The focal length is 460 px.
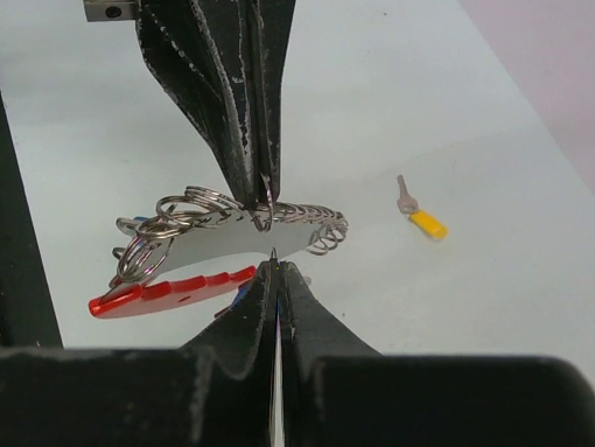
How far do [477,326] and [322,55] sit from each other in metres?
0.39

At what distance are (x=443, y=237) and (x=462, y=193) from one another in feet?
0.25

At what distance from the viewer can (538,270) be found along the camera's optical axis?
22.05 inches

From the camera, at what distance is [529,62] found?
0.68m

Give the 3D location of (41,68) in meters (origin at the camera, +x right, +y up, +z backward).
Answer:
(-0.270, 0.164, -0.466)

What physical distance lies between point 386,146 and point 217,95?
0.45m

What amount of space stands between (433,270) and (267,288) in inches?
16.88

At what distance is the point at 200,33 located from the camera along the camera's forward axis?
13.6 cm

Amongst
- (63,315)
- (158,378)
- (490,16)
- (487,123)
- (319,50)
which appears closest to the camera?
(158,378)

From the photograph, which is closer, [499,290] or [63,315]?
[63,315]

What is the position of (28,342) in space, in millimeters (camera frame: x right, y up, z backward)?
(-219, -97, -362)

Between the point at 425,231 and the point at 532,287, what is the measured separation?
5.81 inches

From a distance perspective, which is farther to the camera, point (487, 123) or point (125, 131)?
point (487, 123)

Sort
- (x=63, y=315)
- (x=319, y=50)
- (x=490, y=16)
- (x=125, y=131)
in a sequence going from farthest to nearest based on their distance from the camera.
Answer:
(x=490, y=16) → (x=319, y=50) → (x=125, y=131) → (x=63, y=315)

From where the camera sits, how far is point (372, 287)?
0.48m

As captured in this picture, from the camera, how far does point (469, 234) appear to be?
55.1 cm

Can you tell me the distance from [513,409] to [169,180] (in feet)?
1.48

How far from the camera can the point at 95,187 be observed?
430 millimetres

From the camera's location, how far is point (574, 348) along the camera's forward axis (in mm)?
527

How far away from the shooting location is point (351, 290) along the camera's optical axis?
469 millimetres

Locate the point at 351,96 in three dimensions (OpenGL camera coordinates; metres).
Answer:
(0.069, 0.163, -0.587)

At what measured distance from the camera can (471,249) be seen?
1.780ft

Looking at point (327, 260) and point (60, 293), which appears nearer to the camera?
point (60, 293)
